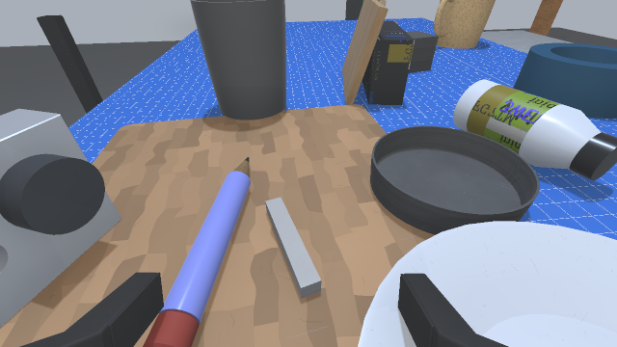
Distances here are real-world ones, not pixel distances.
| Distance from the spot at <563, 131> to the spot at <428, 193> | 4.0 inches |
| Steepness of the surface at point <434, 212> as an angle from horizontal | 88° |
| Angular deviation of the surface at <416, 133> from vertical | 2° |
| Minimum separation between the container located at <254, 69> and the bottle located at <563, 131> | 6.6 inches |
